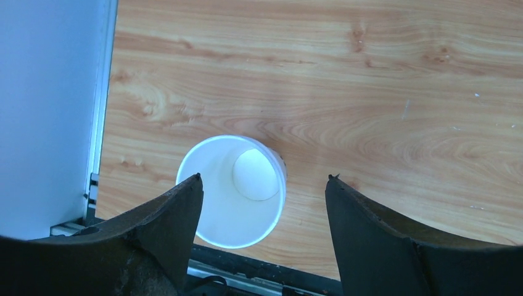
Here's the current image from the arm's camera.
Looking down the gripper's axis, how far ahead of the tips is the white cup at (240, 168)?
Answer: The white cup at (240, 168): 10.5 centimetres.
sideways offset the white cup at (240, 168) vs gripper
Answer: Roughly 2.9 centimetres to the left for the white cup at (240, 168).
